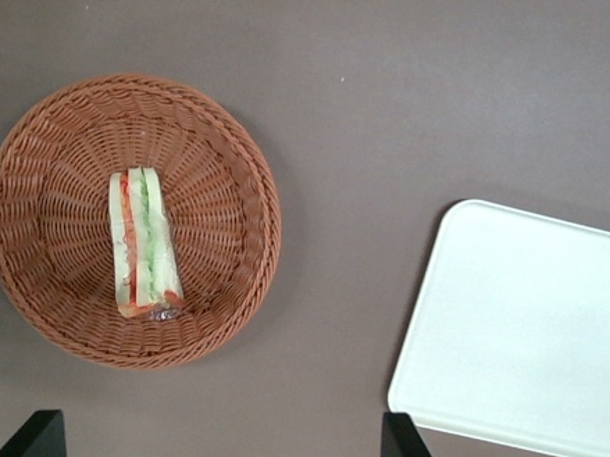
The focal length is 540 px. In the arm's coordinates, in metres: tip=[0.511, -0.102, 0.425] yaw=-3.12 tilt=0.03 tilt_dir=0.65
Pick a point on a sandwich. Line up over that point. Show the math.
Sandwich: at (143, 246)
Going straight down, the gripper lands at: (261, 230)
Error right in the image ≈ -0.107 m
Error up in the image ≈ -0.008 m
Image right, in the arm's axes = (cos(yaw), sin(yaw)) = (cos(-3.12), sin(-3.12)) = (-1.000, -0.022)
Image up, in the arm's axes = (-sin(yaw), cos(yaw)) = (0.022, -1.000)
Move = error right * image right + error up * image up = -0.107 * (-1.000, -0.022) + (-0.008) * (0.022, -1.000) = (0.107, 0.010) m
Goal = tip + move = (0.511, -0.102) + (0.107, 0.010) = (0.618, -0.092) m
Length of the move = sqrt(0.107^2 + 0.010^2) = 0.107 m
Lined up to begin with (within 0.02 m)? 0.107 >= 0.02, so no
